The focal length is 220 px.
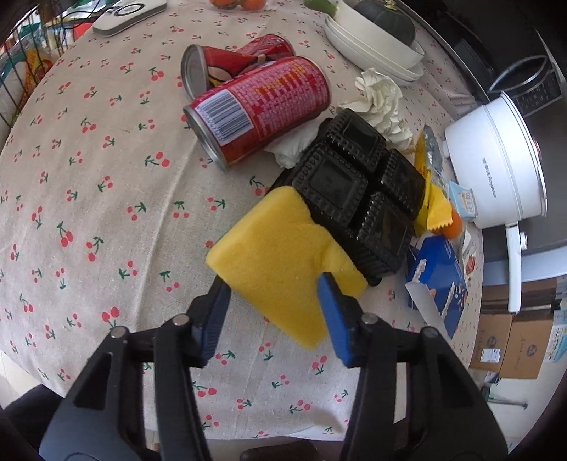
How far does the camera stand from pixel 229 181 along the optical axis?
5.77 inches

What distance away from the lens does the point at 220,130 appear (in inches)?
4.00

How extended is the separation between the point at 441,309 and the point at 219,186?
0.198 m

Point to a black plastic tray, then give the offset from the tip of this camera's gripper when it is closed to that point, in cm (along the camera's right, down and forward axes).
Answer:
[354,191], offset (5.3, -5.6, 0.6)

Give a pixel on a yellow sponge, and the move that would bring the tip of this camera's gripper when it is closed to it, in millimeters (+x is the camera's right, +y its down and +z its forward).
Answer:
[276,255], offset (1, -20, -29)

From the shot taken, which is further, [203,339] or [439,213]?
[439,213]

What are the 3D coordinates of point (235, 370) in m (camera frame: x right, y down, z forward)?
(-0.027, 0.100, 0.122)

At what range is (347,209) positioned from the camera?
0.433ft

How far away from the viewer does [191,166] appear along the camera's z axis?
0.138 metres

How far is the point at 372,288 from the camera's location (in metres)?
0.160

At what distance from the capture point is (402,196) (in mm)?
148

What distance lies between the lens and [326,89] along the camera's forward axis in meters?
0.119

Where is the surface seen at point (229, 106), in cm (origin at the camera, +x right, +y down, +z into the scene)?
(-2.3, -6.1, 10.0)

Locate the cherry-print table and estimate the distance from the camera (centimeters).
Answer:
(88, 198), 10.8 centimeters

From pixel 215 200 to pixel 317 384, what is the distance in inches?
6.39

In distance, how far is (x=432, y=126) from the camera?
28.7 centimetres

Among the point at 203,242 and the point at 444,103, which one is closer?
the point at 203,242

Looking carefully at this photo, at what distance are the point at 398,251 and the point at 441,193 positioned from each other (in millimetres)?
53

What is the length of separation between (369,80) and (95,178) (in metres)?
0.234

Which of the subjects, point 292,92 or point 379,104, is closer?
point 292,92
